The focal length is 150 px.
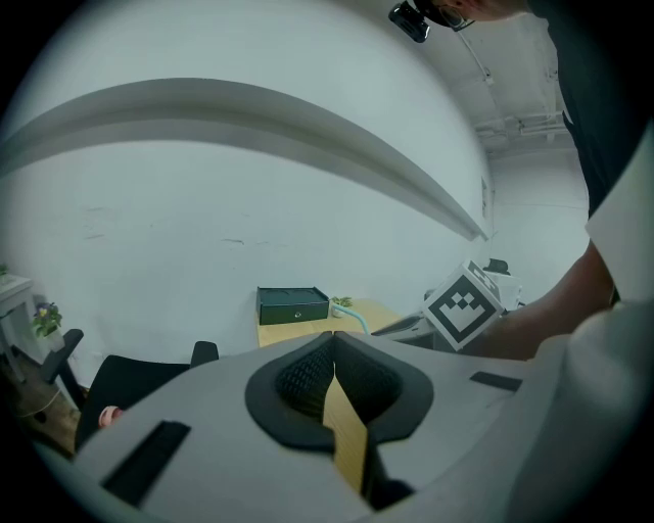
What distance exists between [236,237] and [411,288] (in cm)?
110.6

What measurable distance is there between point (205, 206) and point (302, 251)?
15.59 inches

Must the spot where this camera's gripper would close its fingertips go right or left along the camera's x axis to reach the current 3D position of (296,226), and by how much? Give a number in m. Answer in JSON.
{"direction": "left", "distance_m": 0.133}

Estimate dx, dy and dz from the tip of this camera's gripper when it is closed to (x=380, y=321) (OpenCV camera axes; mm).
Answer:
(206, 200, 484)

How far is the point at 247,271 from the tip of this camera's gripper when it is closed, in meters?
0.522

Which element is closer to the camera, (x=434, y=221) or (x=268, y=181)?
(x=268, y=181)

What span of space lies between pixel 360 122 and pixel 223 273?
2.514 ft

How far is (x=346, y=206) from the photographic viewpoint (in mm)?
684

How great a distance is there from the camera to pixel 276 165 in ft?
1.699

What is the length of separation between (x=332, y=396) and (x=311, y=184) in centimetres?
67.8

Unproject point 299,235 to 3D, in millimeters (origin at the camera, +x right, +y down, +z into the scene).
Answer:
(-114, -98, 605)

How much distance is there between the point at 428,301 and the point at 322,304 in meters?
0.426

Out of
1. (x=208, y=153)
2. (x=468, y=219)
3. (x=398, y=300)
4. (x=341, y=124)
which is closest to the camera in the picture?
(x=208, y=153)

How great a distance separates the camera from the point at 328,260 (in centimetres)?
68.1

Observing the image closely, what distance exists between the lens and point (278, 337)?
0.401 metres

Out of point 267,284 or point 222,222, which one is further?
point 267,284

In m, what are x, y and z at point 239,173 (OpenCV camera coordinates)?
(-0.316, -0.310, 0.463)

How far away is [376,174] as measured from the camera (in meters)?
0.737

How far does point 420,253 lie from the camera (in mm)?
1020

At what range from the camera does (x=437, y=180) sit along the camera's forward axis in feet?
2.548

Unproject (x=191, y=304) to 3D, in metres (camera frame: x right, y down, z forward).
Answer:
(-0.503, 0.166, 0.446)

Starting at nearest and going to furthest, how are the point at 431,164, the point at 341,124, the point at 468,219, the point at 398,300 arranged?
the point at 341,124, the point at 431,164, the point at 398,300, the point at 468,219

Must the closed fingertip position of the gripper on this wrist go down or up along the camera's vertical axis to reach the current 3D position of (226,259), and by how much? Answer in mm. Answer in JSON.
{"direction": "up", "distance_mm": 53}

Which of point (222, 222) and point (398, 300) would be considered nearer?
point (222, 222)

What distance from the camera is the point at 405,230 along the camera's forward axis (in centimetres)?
90.2

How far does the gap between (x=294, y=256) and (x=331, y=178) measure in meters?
0.376

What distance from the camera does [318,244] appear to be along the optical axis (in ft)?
2.125
